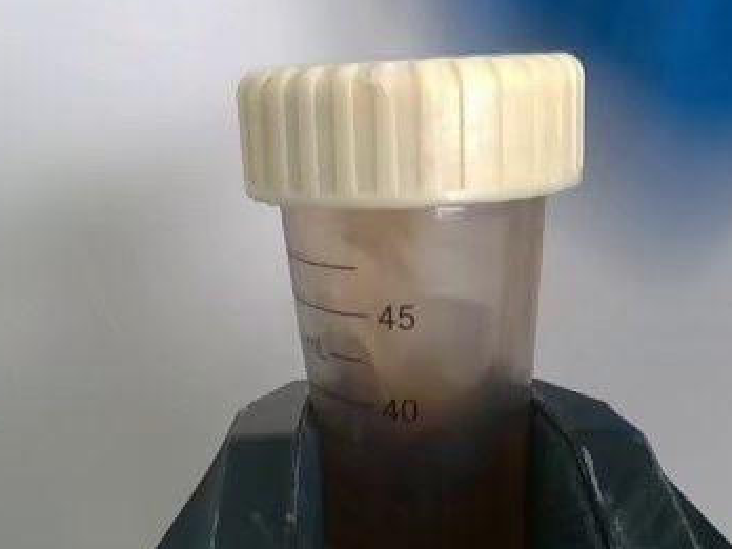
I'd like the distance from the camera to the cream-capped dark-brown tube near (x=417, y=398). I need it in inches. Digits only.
3.1

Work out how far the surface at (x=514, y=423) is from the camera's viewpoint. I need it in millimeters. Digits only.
83

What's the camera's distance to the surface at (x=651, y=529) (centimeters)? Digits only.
6.6

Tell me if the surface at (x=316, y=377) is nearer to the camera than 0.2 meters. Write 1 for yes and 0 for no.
1

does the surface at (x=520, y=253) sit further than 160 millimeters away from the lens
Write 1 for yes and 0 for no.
0

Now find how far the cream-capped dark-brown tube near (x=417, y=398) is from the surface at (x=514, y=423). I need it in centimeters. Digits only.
1.1

